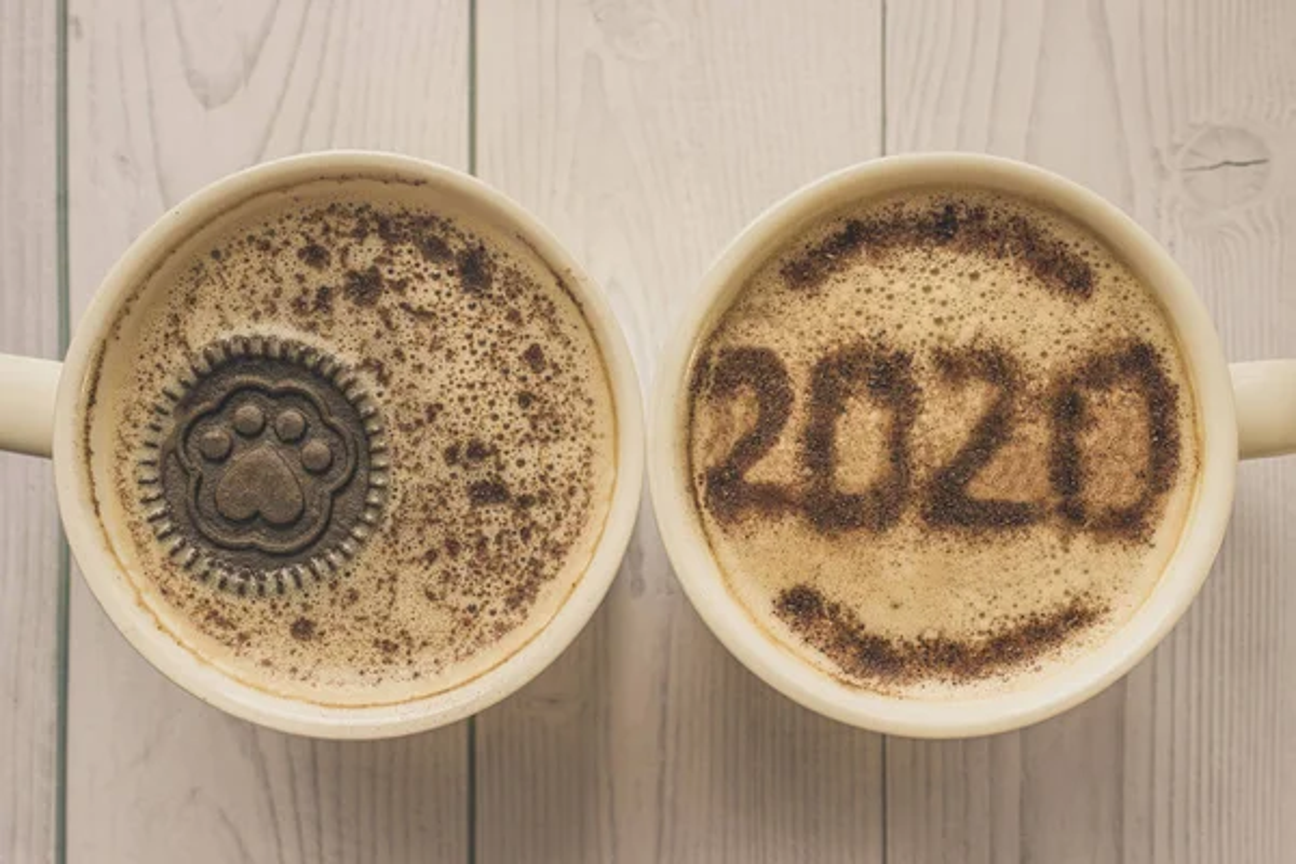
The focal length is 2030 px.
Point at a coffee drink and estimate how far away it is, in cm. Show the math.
Location: (351, 441)
Opposite edges: (96, 372), (605, 515)
Span in the image = √((605 − 96)² + (515 − 372)²) = 529 px
Real span ≈ 8.6 cm
Distance from the camera = focal length × real span ÷ span in the image = 2030 × 8.6 ÷ 529 = 33.0 cm
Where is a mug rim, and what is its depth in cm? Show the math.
Location: (208, 672)
Opposite edges: (156, 223), (515, 690)
Span in the image = √((515 − 156)² + (690 − 223)²) = 589 px
Real span ≈ 9.3 cm
Distance from the camera = focal length × real span ÷ span in the image = 2030 × 9.3 ÷ 589 = 32.1 cm
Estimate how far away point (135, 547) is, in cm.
33.0
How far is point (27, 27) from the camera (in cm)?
35.5
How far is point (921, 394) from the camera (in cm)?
32.8
